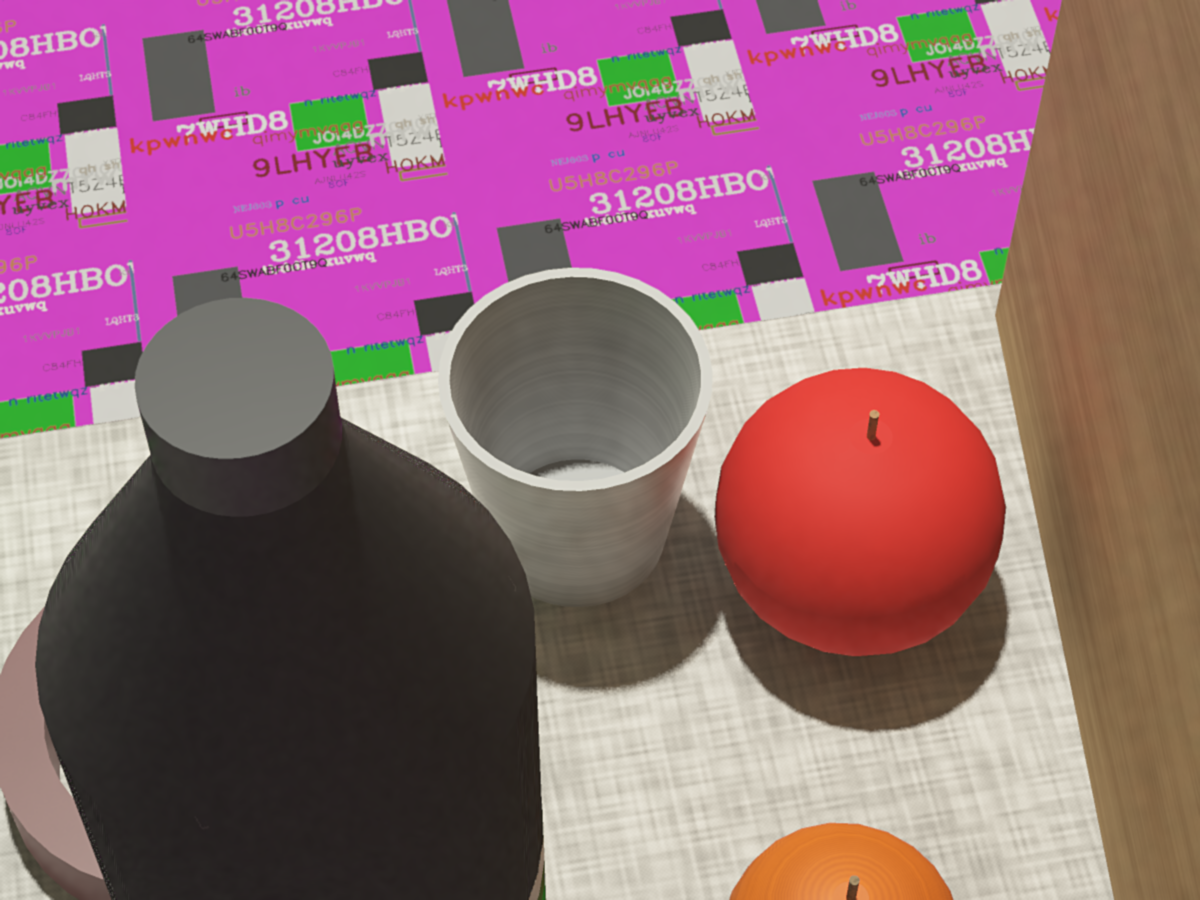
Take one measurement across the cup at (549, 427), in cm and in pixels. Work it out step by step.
Real span ≈ 6.9 cm
Endpoints: (439, 392), (687, 471)
Apparent span = √((687 - 439)² + (471 - 392)²) = 260 px
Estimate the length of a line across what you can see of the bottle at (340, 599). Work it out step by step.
Real span ≈ 8.5 cm
Endpoints: (47, 599), (531, 599)
Apparent span = 531 - 47 = 484 px
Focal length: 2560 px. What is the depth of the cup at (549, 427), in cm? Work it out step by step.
Distance from the camera = focal length · real span / apparent span = 2560 · 6.9 / 260 = 67.9 cm
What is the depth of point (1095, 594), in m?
0.675
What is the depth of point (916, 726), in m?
0.704
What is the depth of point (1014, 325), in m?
0.756
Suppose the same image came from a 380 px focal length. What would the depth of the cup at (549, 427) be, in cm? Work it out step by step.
Distance from the camera = focal length · real span / apparent span = 380 · 6.9 / 260 = 10.1 cm
